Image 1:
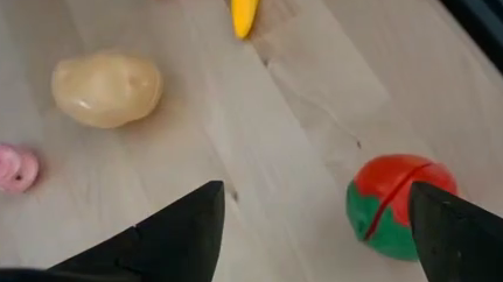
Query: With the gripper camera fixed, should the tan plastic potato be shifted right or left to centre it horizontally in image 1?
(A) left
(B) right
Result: (B) right
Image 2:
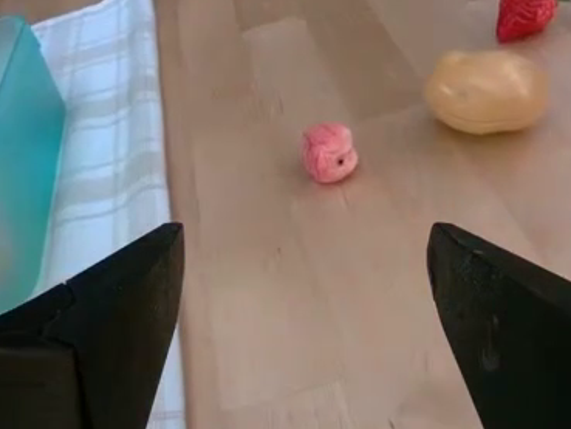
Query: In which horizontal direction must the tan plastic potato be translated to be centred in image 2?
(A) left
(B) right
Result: (A) left
